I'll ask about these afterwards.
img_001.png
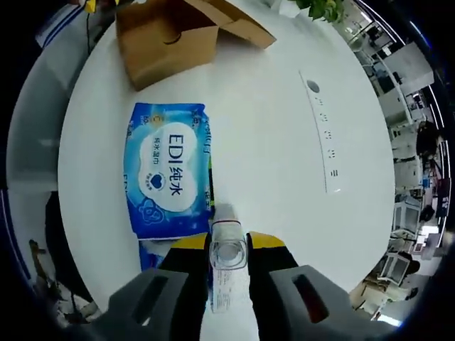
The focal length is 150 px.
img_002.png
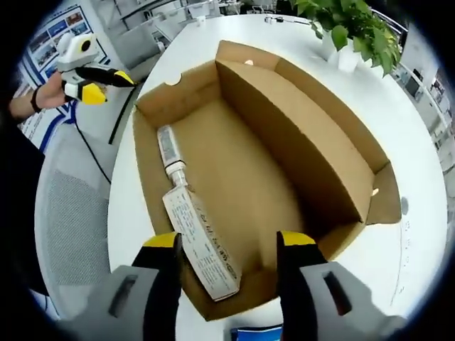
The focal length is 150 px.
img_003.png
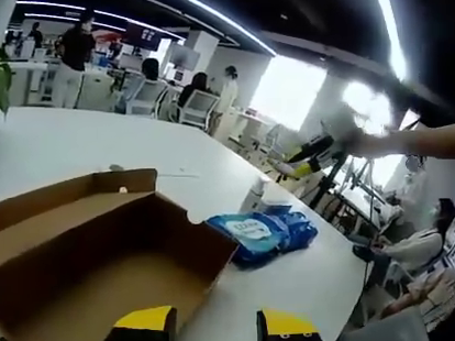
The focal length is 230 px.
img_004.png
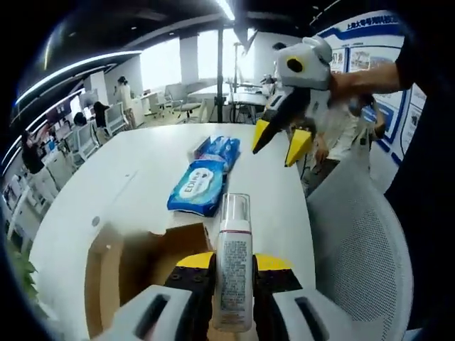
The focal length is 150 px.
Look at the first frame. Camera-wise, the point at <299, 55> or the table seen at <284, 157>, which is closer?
Looks like the table seen at <284, 157>.
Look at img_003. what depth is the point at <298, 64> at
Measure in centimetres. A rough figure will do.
Roughly 442 cm.
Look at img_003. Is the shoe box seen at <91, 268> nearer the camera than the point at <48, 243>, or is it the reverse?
Closer: the point at <48, 243>
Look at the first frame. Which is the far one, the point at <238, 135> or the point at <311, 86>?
It would be the point at <311, 86>.
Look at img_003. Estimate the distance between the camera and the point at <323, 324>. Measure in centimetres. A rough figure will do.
It's about 33 cm away.
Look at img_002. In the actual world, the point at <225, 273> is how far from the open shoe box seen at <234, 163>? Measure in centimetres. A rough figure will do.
My estimate is 14 cm.
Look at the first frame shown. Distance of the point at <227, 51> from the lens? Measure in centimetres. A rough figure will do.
It's 25 cm away.
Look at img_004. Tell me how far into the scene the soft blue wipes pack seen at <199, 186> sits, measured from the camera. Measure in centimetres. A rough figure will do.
35 cm, roughly.
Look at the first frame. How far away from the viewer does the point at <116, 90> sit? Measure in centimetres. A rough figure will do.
20 cm or so.
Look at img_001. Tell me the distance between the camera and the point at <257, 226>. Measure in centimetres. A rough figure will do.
Approximately 22 cm.
